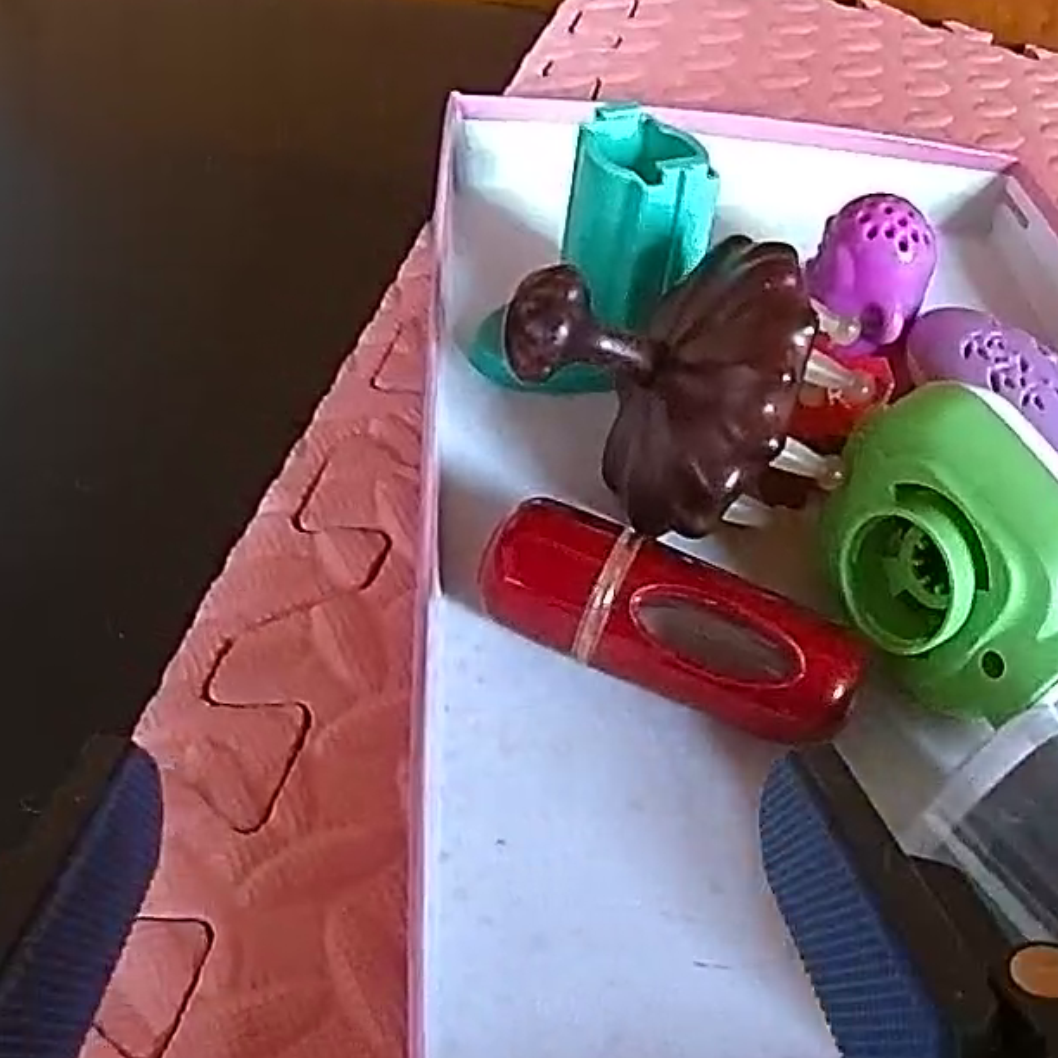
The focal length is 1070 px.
1. If this photo were printed on thin paper, held up to a light and viewed from the back, on which side would the green toy at pixel (968, 560) be: right or left?
left
2. Relative to the green toy at pixel (968, 560), is the camera's pointing error a leftward one?
yes
